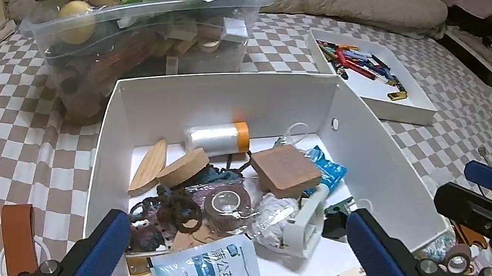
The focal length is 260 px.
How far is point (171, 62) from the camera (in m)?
0.387
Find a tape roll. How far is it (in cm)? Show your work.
Position in the image: (228, 205)
Endpoints: (208, 217), (249, 197)
Size in pixels = √((249 − 208)² + (217 − 197)²) = 46 px
Actual size ≈ 4.8 cm
Distance = focal length × actual size ÷ size in pixels = 260 × 4.8 ÷ 46 = 27.1 cm
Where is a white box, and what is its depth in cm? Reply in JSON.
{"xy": [418, 110], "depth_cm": 47.1}
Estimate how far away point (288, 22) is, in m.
0.797
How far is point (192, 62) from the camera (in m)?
0.405
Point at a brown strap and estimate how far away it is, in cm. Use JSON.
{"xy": [24, 233], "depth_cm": 21.4}
